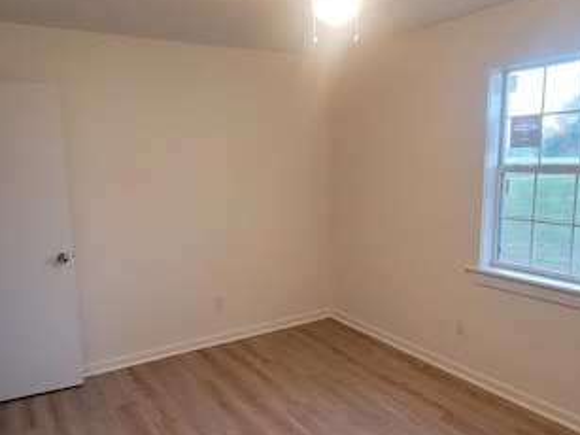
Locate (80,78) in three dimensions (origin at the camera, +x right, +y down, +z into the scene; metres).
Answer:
(-1.38, -0.91, 3.07)

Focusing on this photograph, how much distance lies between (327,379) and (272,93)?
7.39ft

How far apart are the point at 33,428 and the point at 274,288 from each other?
2.05 m

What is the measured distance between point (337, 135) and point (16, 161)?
96.0 inches

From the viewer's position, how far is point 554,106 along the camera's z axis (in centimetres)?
261

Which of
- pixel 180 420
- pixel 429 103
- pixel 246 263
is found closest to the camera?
pixel 180 420

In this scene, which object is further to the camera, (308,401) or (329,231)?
(329,231)

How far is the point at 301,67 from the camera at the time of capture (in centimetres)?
393

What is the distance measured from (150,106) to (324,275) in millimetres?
2114

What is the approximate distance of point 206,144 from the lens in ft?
11.7

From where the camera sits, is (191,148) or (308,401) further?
(191,148)

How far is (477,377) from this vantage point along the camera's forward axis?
301 centimetres

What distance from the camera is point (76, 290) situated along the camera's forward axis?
122 inches

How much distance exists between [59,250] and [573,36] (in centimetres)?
319

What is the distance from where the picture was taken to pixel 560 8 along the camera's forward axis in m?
2.44

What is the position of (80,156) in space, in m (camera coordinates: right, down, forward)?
(-1.41, -0.40, 3.12)

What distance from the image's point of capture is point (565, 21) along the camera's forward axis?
95.4 inches

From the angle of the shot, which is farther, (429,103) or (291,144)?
(291,144)

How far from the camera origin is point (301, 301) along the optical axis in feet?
13.8

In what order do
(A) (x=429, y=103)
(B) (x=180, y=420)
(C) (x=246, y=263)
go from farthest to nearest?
1. (C) (x=246, y=263)
2. (A) (x=429, y=103)
3. (B) (x=180, y=420)

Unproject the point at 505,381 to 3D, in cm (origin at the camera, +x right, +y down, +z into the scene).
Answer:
(132, 101, 284)

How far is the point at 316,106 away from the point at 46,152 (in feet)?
7.11

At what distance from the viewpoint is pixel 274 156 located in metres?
3.90
